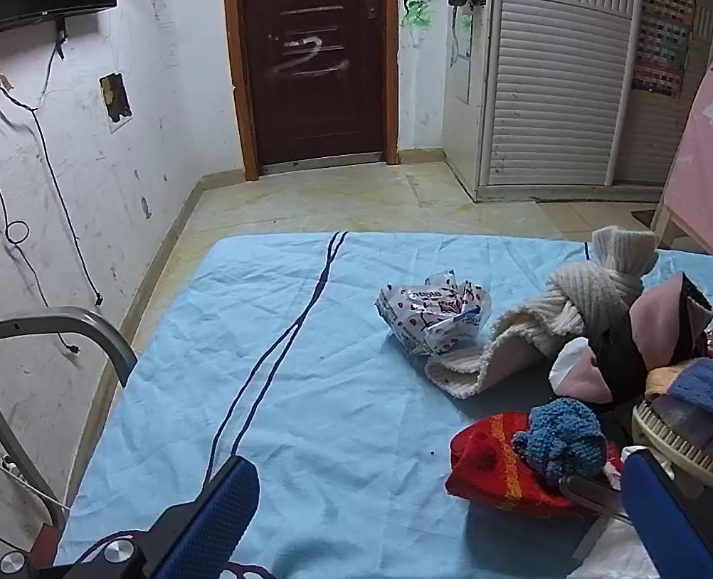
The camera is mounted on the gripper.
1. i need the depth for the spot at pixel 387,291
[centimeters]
26.0 cm
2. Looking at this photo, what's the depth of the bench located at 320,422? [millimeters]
219 mm
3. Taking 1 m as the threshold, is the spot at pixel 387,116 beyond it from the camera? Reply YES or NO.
YES
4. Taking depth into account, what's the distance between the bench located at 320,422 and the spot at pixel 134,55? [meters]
1.942 m
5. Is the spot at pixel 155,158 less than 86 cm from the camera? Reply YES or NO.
NO
